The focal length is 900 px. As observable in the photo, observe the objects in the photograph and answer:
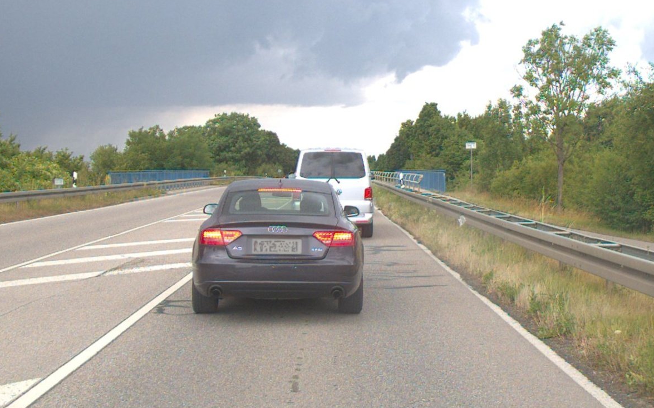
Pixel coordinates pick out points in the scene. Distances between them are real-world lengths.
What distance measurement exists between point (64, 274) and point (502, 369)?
7966 mm

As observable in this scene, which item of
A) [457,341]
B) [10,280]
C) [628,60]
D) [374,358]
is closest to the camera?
[374,358]

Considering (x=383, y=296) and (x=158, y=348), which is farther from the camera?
(x=383, y=296)

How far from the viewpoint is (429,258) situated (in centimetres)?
1586

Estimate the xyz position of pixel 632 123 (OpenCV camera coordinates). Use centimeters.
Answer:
(716, -179, 2079)

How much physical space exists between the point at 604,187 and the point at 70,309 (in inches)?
684

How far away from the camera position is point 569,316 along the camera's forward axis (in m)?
8.29

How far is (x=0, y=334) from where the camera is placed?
855 cm

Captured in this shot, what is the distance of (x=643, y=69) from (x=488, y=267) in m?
9.61

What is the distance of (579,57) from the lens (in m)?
29.8

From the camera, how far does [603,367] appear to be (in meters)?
6.88

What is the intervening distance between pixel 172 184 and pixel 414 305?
4621 centimetres

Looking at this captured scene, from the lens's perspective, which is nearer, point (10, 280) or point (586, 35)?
point (10, 280)

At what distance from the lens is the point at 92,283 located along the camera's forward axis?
12181 mm

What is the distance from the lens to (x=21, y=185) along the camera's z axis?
3343cm

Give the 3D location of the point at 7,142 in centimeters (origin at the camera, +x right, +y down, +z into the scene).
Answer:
(-1452, -268, 4123)

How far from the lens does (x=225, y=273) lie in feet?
28.7

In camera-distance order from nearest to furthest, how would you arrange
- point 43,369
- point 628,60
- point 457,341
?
point 43,369 < point 457,341 < point 628,60

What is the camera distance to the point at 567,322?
828 cm

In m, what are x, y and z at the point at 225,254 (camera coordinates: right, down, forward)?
(-0.99, 0.47, 8.86)

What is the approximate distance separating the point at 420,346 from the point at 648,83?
1636cm

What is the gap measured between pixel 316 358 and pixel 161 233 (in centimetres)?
1474

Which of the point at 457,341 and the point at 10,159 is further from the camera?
the point at 10,159
